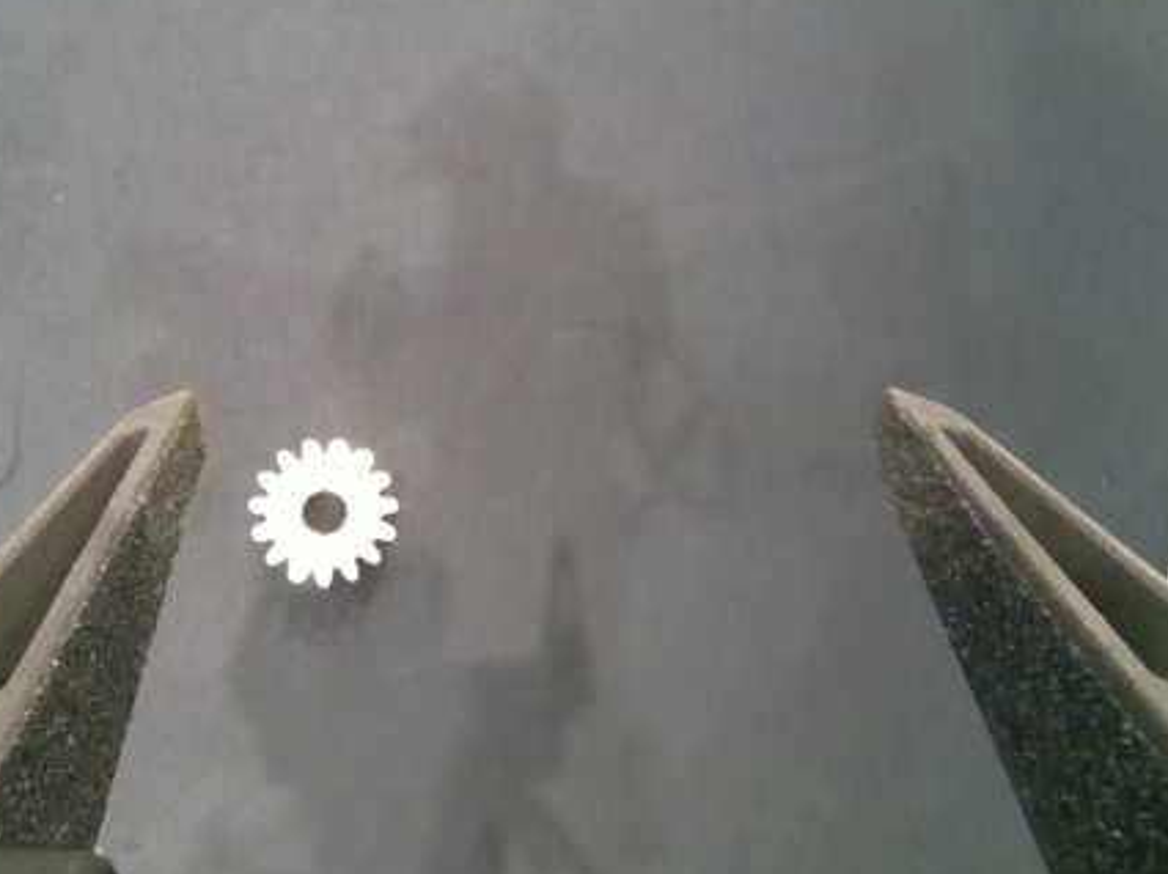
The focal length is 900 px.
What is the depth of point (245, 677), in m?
0.33
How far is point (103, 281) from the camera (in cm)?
33.3
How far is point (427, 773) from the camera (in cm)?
33.2
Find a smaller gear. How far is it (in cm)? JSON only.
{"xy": [322, 509], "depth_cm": 31.1}
